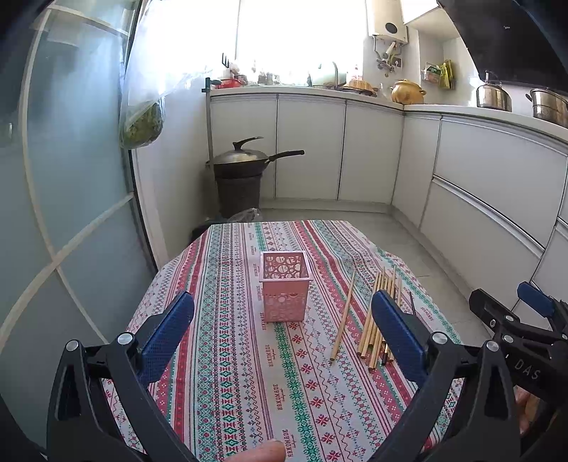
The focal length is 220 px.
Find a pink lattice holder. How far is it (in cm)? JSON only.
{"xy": [288, 281], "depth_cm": 31.0}
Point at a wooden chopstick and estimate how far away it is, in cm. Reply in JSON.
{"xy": [348, 302], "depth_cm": 39.3}
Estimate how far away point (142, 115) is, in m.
0.27
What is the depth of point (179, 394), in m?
0.22
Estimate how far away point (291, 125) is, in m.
1.18
